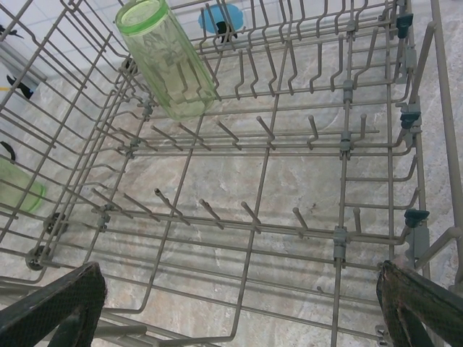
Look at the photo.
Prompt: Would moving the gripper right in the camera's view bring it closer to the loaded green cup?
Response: no

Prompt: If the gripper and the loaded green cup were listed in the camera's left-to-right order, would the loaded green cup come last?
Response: no

